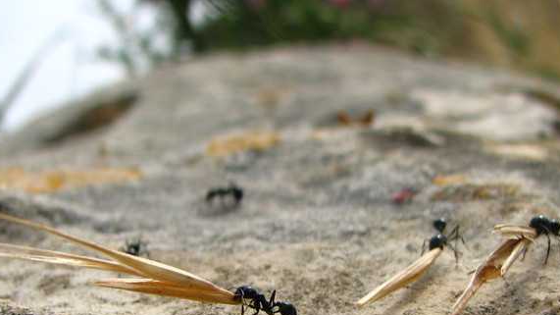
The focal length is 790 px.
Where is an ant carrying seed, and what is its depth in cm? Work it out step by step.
Location: (419, 263)
Edge pixels: (356, 306), (459, 227)
Apparent size = sqrt((459 - 356)**2 + (306 - 227)**2) = 130 px
Real size ~ 1.8 cm
Depth = focal length * real size / apparent size = 790 * 1.8 / 130 = 10.9 cm
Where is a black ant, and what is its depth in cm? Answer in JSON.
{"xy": [263, 306], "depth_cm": 10.2}
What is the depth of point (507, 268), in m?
0.103
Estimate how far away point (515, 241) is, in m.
0.107
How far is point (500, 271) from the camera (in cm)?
10.3
